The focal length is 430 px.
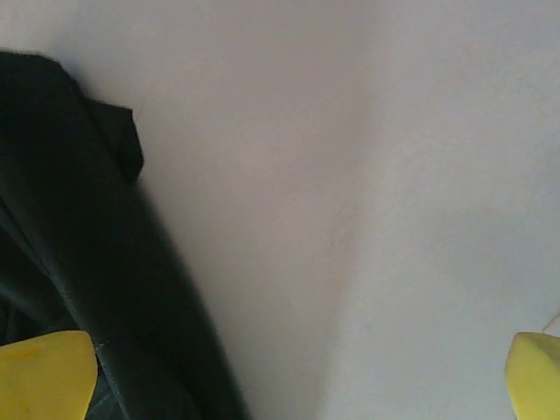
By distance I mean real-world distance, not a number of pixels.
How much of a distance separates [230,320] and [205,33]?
0.160 meters

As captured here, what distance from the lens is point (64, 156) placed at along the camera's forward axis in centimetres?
24.6

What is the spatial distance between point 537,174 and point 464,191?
2.6 cm

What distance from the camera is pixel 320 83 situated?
7.87 inches

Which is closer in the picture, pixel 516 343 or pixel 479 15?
pixel 516 343

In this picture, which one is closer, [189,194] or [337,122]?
[337,122]

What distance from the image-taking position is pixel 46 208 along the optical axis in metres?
0.228

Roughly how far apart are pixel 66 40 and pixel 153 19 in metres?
0.094

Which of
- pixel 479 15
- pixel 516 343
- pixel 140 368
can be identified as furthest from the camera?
pixel 140 368

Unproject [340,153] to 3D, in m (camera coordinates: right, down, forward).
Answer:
(0.028, -0.026, 0.197)

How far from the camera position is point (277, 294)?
22.3 cm

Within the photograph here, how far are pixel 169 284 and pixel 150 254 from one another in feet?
0.066

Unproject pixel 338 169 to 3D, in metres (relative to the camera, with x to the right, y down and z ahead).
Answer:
(0.027, -0.019, 0.198)

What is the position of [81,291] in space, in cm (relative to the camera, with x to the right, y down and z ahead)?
(-9.6, 4.0, 21.2)

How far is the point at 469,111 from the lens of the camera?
0.165m

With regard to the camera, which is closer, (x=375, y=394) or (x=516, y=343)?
(x=516, y=343)

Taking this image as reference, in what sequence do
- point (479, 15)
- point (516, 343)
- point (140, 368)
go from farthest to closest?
point (140, 368) > point (479, 15) > point (516, 343)

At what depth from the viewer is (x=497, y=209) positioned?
0.531ft

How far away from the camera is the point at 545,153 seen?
0.498 feet

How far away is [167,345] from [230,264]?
0.171 feet

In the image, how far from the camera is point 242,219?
0.232 metres

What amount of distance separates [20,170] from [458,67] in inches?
8.73

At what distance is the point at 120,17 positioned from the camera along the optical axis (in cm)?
27.6
